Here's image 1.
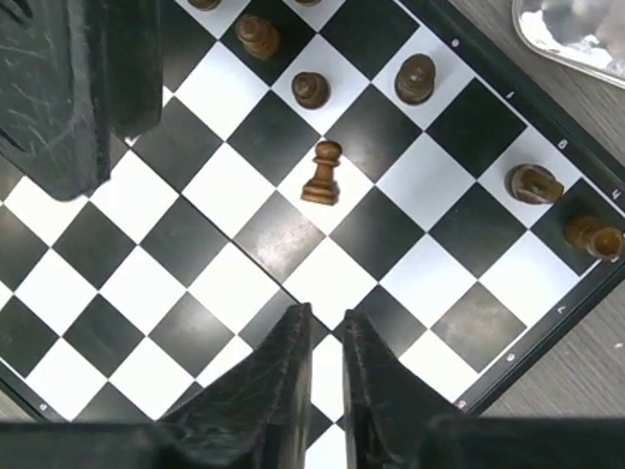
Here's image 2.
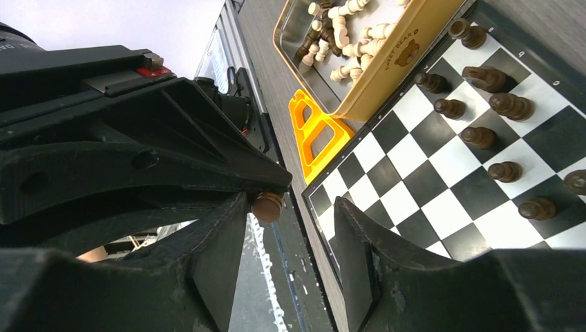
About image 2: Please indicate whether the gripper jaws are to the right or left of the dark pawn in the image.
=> left
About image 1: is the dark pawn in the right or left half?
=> right
